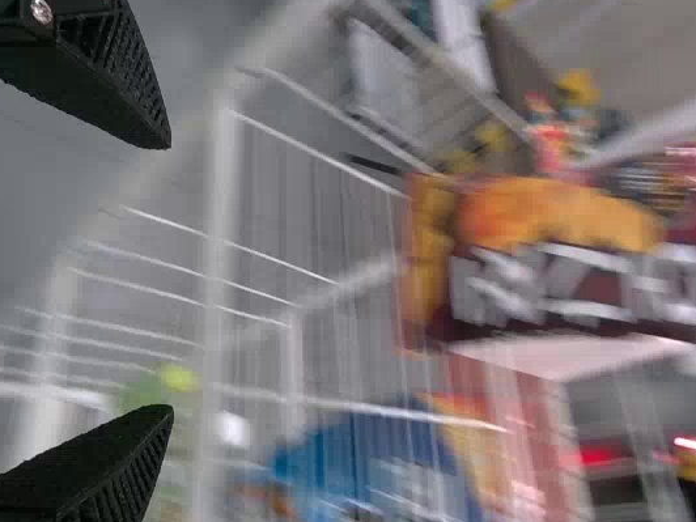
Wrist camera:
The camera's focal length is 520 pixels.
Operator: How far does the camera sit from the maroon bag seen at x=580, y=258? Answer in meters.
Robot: 0.312 m
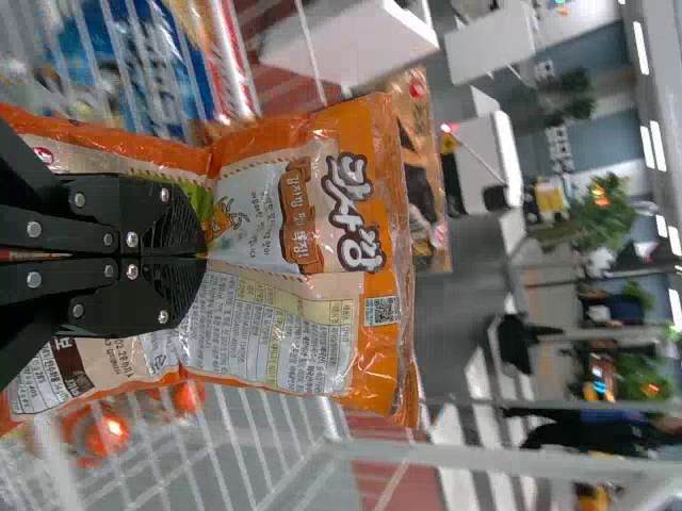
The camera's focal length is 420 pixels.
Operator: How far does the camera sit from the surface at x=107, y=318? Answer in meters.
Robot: 0.124 m
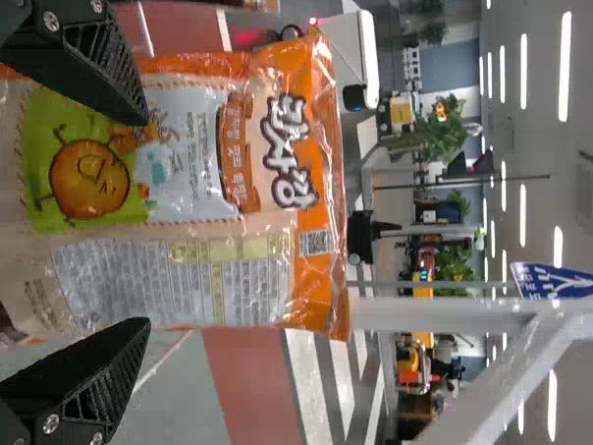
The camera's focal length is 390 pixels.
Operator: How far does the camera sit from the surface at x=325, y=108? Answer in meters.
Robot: 0.206 m
